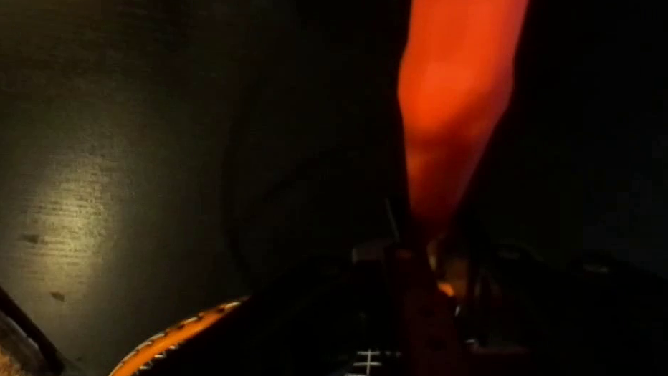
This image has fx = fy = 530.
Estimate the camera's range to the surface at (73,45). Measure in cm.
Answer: 26.0 centimeters
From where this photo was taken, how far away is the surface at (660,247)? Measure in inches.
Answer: 14.3 inches
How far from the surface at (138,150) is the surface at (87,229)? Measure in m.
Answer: 0.070 meters
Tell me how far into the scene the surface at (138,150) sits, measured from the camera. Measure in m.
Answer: 0.297 meters
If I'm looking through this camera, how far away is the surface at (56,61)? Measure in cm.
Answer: 26.4 centimeters
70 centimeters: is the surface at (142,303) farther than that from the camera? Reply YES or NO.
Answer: NO
